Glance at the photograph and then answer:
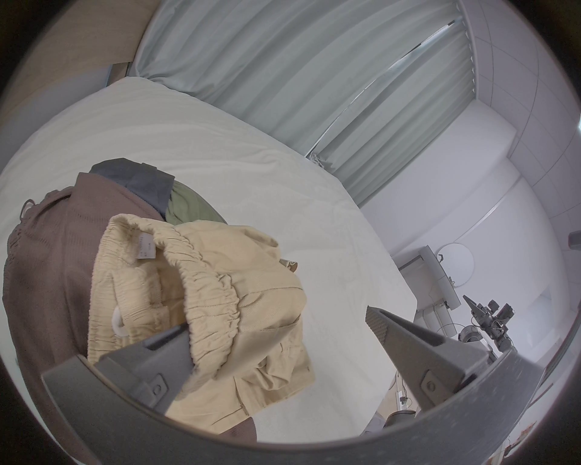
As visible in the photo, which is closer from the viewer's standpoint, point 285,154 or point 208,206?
point 208,206

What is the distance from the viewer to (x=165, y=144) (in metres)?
0.297

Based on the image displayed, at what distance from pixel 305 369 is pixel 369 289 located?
434mm

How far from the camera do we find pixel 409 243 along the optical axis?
191.5 cm

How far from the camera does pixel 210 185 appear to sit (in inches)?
13.10

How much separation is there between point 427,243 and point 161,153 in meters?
2.795

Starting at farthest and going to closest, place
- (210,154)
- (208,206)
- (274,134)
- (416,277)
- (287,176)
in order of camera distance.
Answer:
(416,277)
(274,134)
(287,176)
(210,154)
(208,206)

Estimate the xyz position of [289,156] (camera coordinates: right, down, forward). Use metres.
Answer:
(-0.005, -0.491, 0.948)

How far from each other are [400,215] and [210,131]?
91.32 inches

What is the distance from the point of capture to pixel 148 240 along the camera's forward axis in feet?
0.482

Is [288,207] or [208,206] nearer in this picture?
[208,206]

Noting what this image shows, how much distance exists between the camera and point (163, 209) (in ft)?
0.600

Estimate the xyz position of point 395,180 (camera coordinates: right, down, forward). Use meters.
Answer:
(1.467, -0.729, 1.877)

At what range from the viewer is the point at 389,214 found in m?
1.986

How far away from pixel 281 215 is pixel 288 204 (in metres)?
0.086

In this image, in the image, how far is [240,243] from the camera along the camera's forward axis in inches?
5.71

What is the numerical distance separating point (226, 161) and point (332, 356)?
0.571 metres

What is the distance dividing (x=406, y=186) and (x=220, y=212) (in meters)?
2.366

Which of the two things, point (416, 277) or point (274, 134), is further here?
point (416, 277)

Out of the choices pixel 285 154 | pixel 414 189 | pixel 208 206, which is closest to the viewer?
pixel 208 206

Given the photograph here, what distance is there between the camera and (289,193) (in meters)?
0.577

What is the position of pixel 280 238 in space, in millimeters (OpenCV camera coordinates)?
(-24, 15, 384)

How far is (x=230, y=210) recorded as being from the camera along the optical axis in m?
0.331
